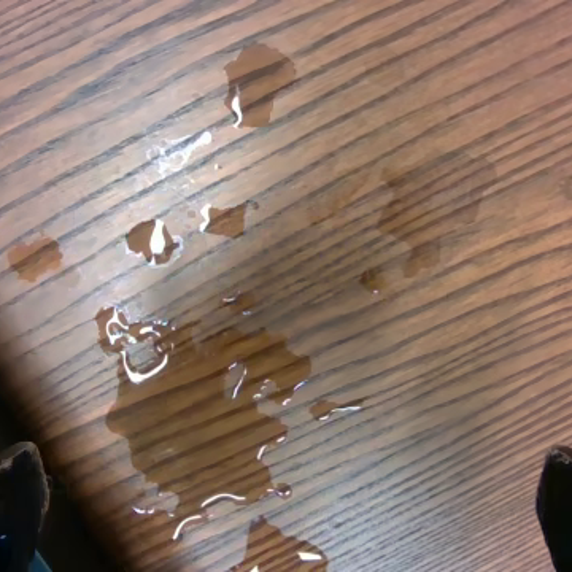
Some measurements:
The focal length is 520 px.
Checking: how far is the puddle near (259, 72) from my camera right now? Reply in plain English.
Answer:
Seen from the camera, the puddle near (259, 72) lies at a depth of 18.8 cm.
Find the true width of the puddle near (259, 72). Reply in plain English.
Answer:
The puddle near (259, 72) measures 2.1 cm across.
